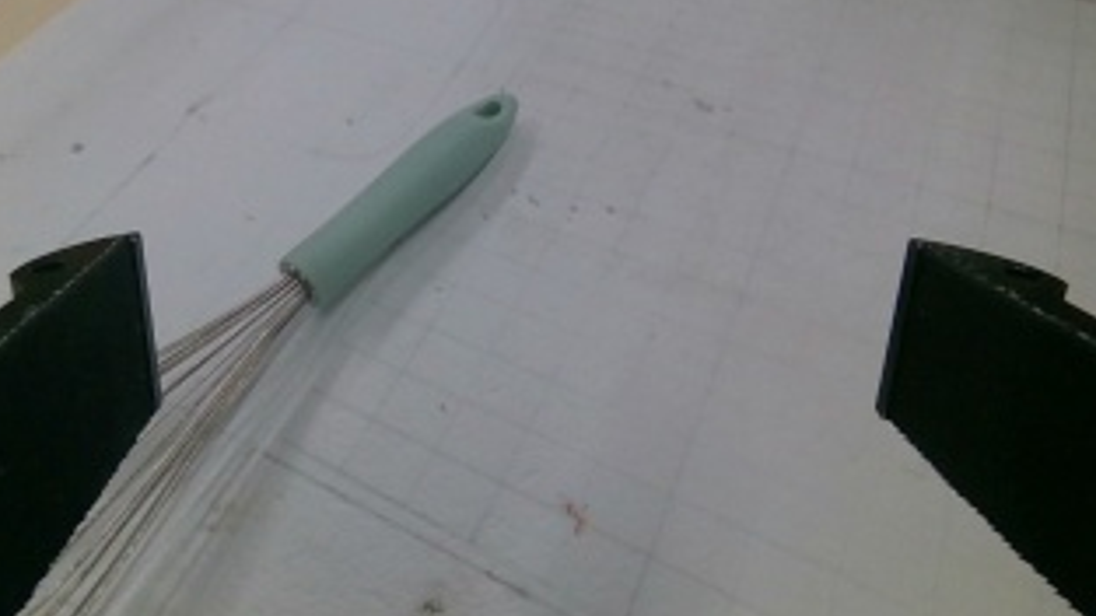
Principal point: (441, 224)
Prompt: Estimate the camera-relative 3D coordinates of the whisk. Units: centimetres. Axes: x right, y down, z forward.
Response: (-8.1, 4.8, 27.2)

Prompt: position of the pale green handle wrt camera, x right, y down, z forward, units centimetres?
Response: (0.3, -2.7, 29.9)

